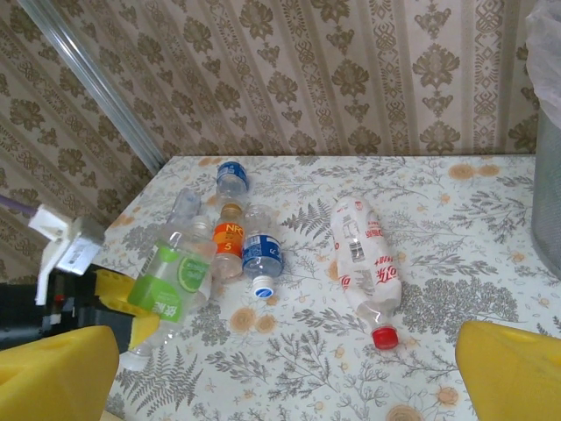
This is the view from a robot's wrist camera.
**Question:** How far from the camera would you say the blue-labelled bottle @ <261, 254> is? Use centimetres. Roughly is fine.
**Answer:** 53 cm.

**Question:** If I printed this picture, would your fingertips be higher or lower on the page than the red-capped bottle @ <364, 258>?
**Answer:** Lower.

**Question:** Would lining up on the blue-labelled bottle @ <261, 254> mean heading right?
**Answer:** No.

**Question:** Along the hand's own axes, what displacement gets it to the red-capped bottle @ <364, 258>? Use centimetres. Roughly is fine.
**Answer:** 12 cm right; 20 cm down; 35 cm forward.

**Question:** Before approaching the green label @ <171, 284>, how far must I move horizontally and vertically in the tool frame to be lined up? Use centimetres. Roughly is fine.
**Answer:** 11 cm left; 14 cm down.

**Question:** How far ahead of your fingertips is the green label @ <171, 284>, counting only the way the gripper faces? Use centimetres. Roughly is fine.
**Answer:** 21 cm.

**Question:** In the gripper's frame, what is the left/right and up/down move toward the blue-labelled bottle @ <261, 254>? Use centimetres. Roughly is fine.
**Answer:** 3 cm left; 21 cm down.

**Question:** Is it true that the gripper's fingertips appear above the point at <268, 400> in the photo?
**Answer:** Yes.

